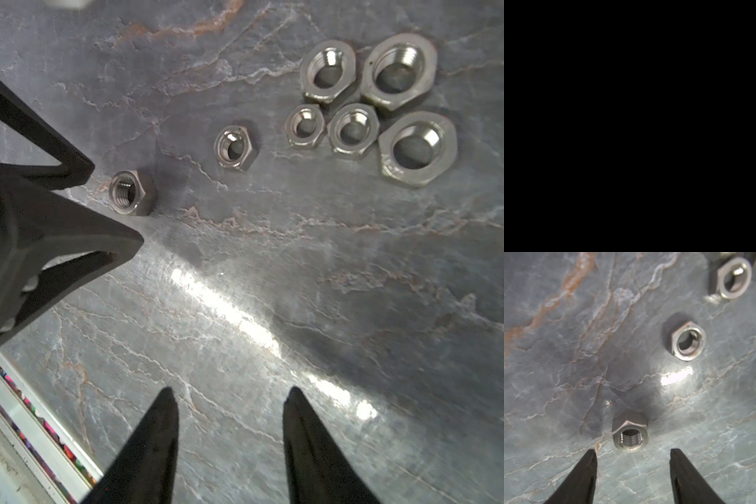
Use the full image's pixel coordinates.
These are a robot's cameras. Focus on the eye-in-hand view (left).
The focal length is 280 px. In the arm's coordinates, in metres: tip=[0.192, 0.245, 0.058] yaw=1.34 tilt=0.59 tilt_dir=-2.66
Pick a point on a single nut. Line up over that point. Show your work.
Single nut: pixel (235, 148)
Going straight down, the gripper lands at: (267, 354)
Offset right in the picture ~ -0.017 m
Offset up in the picture ~ 0.096 m
Picture right, in the arm's axes = (cos(yaw), sin(yaw)) = (cos(1.34), sin(1.34)) = (0.229, 0.973)
Picture up, in the arm's axes = (-sin(yaw), cos(yaw)) = (-0.973, 0.229)
Move = offset right * picture right + offset up * picture up = -0.017 * (0.229, 0.973) + 0.096 * (-0.973, 0.229) = (-0.097, 0.005) m
Target = tip + move = (0.192, 0.245) + (-0.097, 0.005) = (0.095, 0.250) m
Distance to move = sqrt((-0.097)**2 + 0.005**2) = 0.097 m
Lined up to begin with (within 0.02 m)? 0.097 >= 0.02, so no
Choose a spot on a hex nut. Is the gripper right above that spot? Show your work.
Hex nut: pixel (131, 192)
Going straight down, the gripper lands at: (267, 354)
Offset right in the picture ~ -0.081 m
Offset up in the picture ~ 0.078 m
Picture right, in the arm's axes = (cos(yaw), sin(yaw)) = (cos(1.34), sin(1.34)) = (0.229, 0.973)
Picture up, in the arm's axes = (-sin(yaw), cos(yaw)) = (-0.973, 0.229)
Move = offset right * picture right + offset up * picture up = -0.081 * (0.229, 0.973) + 0.078 * (-0.973, 0.229) = (-0.094, -0.061) m
Target = tip + move = (0.192, 0.245) + (-0.094, -0.061) = (0.098, 0.184) m
Distance to move = sqrt((-0.094)**2 + (-0.061)**2) = 0.112 m
Lined up (within 0.02 m)? 0.112 >= 0.02, so no
